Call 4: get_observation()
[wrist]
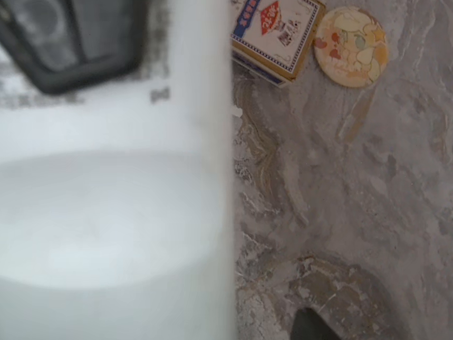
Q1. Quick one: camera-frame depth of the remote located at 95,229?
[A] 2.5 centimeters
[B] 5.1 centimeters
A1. [B]

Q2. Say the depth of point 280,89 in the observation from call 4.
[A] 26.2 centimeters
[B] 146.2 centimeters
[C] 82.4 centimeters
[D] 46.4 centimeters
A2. [A]

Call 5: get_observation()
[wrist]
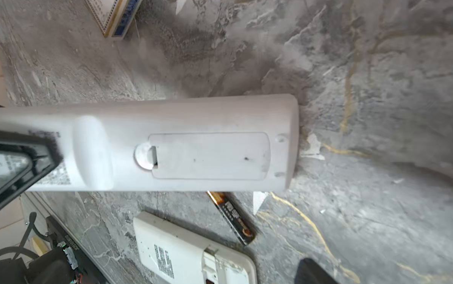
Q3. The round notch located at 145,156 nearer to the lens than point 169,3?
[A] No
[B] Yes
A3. [B]

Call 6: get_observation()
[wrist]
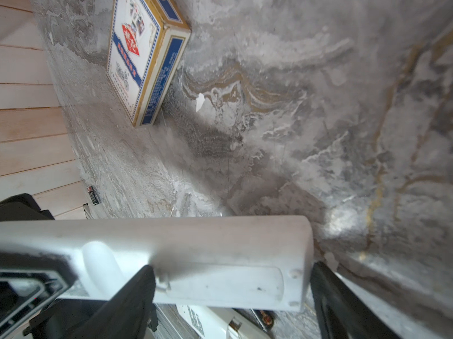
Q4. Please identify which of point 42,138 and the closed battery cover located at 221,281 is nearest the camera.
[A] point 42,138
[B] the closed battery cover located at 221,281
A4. [B]

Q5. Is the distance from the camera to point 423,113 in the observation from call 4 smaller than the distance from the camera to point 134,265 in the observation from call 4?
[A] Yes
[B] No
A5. [B]

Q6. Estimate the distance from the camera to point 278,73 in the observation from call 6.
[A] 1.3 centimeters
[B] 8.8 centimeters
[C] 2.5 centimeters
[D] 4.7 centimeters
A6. [B]

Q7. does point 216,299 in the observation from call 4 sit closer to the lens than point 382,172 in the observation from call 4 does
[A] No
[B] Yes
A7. [B]

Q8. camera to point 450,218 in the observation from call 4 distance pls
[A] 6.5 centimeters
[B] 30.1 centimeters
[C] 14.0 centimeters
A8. [B]

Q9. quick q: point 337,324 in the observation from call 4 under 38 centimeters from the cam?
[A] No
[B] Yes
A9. [B]

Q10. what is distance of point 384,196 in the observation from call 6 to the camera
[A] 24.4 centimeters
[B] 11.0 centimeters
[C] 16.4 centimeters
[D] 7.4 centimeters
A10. [D]

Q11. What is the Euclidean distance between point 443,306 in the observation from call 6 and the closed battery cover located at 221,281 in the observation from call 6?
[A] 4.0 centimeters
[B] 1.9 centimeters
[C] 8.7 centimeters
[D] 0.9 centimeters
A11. [C]

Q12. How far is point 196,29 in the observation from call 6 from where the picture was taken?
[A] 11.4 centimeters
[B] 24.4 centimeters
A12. [A]

